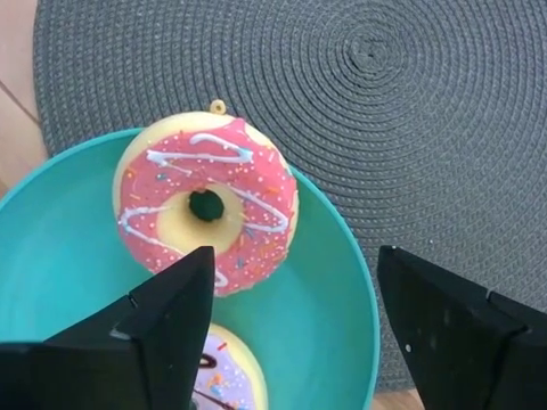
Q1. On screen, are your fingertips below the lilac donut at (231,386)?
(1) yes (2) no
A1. 2

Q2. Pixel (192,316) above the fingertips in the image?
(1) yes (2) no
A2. 2

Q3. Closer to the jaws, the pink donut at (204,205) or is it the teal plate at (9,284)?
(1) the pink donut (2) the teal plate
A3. 1

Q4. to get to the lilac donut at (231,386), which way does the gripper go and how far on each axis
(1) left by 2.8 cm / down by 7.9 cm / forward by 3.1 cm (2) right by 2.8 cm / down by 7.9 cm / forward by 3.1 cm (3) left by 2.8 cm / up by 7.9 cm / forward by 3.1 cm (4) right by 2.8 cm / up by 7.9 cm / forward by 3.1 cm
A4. 1

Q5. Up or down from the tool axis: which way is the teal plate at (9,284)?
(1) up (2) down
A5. 2

